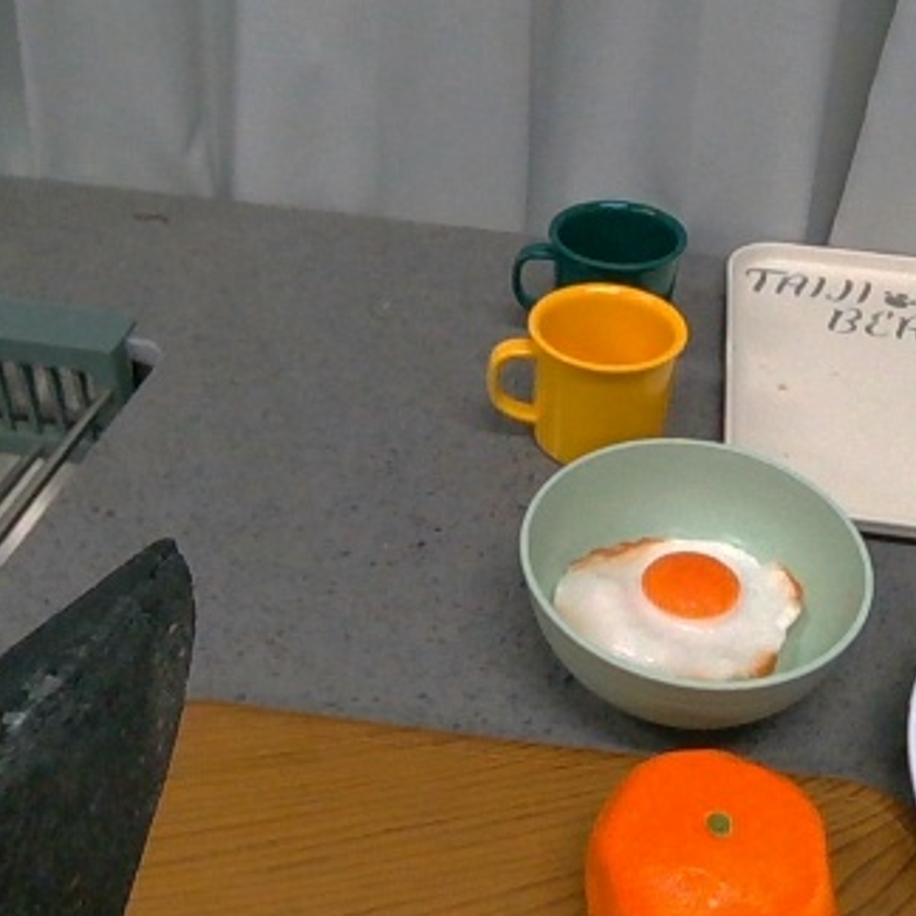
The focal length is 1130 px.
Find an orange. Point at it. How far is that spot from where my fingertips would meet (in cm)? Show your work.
Where the fingertips would meet: at (663, 583), depth: about 10.2 cm
Orange: at (705, 869), depth: about 31.1 cm
Forward = object depth - fingertip depth = 31.1 - 10.2 = 20.9 cm
Right of the fingertips: about 3.3 cm
Down from the fingertips: about 11.7 cm
Total distance = sqrt(forward^2 + right^2 + down^2) = sqrt(20.9^2 + 3.3^2 + 11.7^2) = 24.2 cm
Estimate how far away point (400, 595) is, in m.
0.482
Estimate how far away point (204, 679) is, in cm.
44.0
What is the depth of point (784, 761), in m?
0.426
